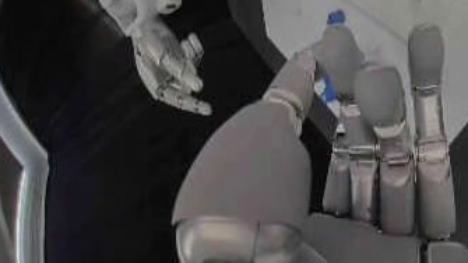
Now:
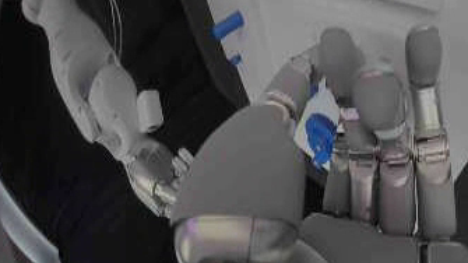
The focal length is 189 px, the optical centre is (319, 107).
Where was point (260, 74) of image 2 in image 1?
out of view
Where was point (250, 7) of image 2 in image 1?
out of view
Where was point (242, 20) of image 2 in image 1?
out of view
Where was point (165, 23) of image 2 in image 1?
out of view
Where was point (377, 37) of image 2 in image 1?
out of view
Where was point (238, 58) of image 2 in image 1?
out of view
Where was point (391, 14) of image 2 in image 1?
out of view
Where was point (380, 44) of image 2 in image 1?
out of view
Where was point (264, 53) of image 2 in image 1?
out of view
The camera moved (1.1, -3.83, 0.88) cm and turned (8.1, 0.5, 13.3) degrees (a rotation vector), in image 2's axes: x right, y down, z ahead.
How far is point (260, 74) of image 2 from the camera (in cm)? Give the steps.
Match in image 1: out of view, so can't triangulate
Depth ~ 24.9 cm
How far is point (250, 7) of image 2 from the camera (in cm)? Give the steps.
Match in image 1: out of view, so can't triangulate
Depth ~ 18.3 cm
